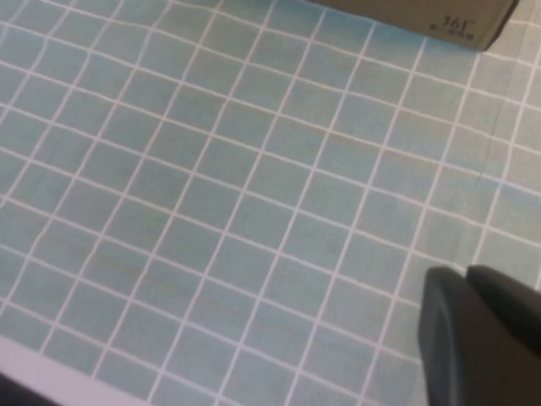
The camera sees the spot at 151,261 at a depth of 0.443 m.
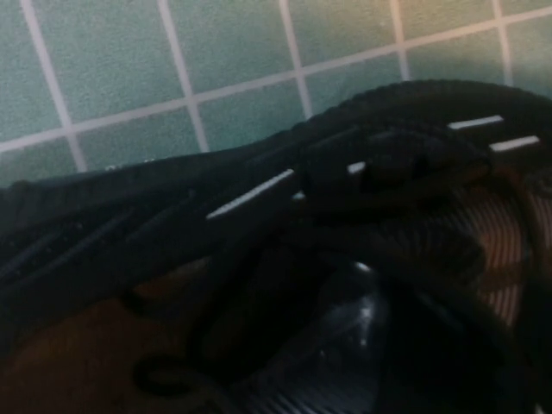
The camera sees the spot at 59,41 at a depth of 0.191 m.
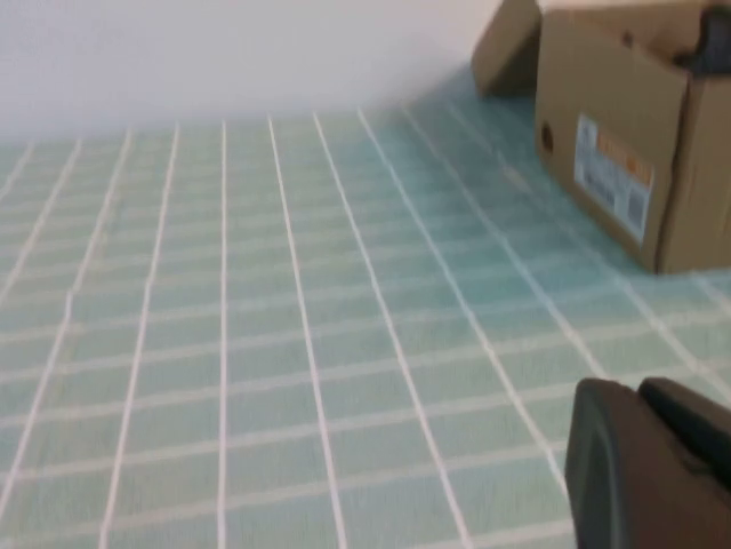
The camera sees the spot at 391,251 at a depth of 0.464 m.
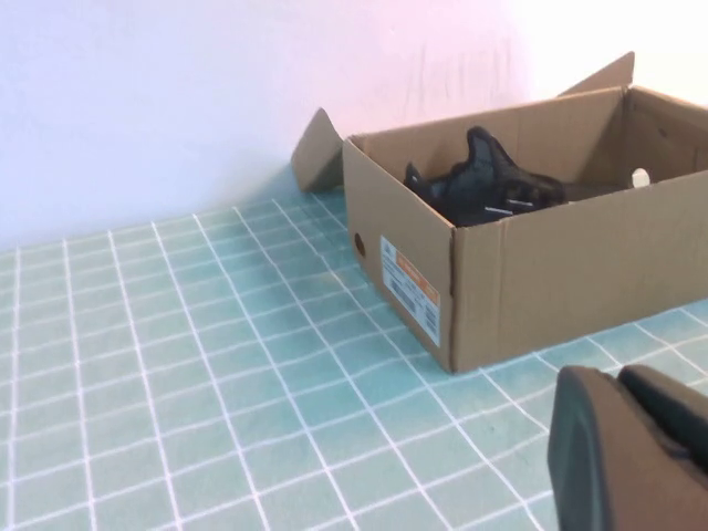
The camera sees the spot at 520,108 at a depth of 0.652 m.
